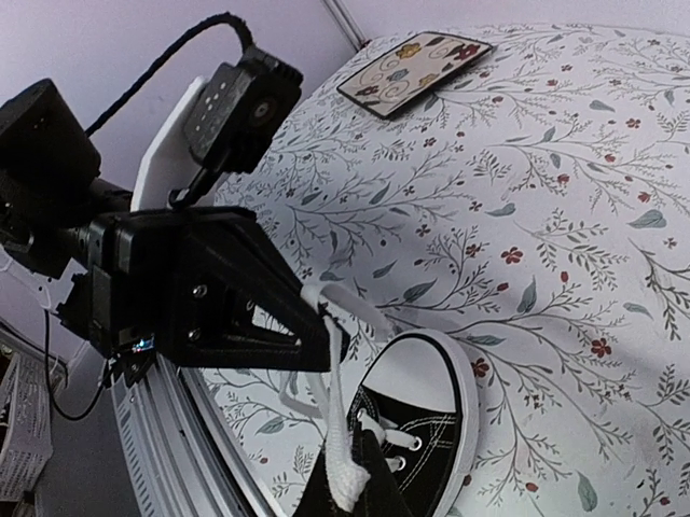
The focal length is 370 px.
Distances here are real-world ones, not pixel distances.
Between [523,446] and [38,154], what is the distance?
1.034 feet

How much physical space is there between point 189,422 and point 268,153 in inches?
18.55

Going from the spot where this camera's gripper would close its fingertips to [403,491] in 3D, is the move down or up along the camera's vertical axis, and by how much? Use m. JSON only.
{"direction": "down", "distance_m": 0.091}

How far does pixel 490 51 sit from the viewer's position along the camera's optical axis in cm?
47.1

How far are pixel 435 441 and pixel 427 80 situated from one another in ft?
1.571

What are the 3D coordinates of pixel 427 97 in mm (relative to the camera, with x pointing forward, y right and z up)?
(482, 115, 226)

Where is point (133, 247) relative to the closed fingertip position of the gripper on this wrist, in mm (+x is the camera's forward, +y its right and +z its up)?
(28, -81, 56)

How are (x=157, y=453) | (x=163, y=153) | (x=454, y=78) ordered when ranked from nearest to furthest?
(x=163, y=153) → (x=157, y=453) → (x=454, y=78)

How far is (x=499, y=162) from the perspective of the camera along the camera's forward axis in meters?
0.340

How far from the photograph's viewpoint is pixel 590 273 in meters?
0.230

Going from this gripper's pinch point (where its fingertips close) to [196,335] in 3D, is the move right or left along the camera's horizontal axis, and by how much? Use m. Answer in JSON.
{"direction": "left", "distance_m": 0.067}

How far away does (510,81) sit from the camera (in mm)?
406

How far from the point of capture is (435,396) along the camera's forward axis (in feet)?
0.688

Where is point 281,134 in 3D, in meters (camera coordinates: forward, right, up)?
(0.666, -0.123, 0.232)

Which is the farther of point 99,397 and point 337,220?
point 99,397

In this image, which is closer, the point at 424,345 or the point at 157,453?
the point at 424,345

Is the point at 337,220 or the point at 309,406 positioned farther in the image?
the point at 337,220

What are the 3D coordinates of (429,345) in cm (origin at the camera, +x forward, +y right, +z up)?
(23.0, 5.4, -5.8)

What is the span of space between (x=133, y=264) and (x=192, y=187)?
5.1 cm

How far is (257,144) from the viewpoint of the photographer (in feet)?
0.507

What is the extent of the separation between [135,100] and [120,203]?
0.555m

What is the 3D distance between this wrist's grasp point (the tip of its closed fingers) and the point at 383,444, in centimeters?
13.2

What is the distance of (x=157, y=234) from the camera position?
0.426 ft

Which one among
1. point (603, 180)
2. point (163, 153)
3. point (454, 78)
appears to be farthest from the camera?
point (454, 78)

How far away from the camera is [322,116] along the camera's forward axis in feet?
2.016

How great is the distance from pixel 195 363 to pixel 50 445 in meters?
0.707

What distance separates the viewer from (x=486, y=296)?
0.268 metres
